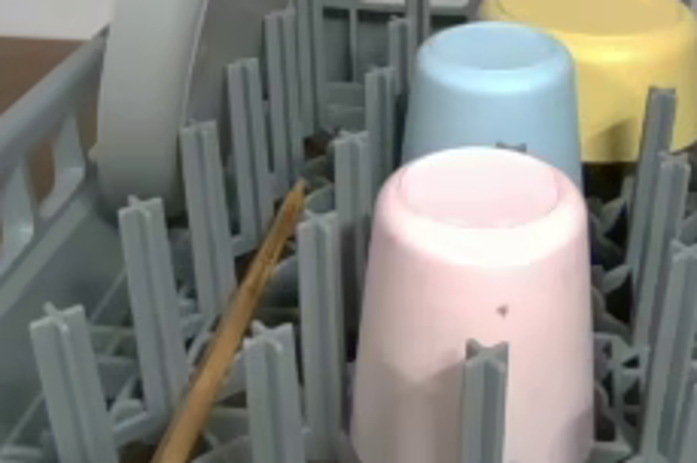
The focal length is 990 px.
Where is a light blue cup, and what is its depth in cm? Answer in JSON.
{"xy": [491, 98], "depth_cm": 33.2}
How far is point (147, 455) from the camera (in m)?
0.315
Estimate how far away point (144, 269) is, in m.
0.296
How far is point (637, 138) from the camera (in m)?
0.416
